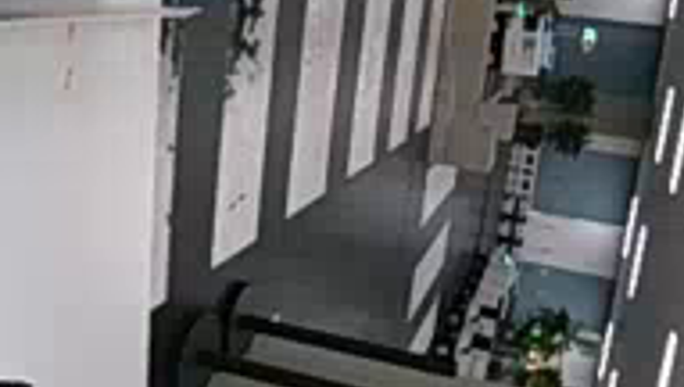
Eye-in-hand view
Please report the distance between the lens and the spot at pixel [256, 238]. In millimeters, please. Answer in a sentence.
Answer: Along the camera's viewing axis, the spot at pixel [256, 238] is 3193 millimeters out.
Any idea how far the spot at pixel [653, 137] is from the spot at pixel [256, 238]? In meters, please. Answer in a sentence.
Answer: The estimated distance from the spot at pixel [256, 238] to the spot at pixel [653, 137] is 10.415 meters.
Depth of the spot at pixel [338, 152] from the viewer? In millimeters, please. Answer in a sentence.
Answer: The estimated depth of the spot at pixel [338, 152] from the camera is 4087 millimeters.
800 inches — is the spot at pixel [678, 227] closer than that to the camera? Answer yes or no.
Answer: yes
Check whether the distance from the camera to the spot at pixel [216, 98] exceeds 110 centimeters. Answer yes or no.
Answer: yes
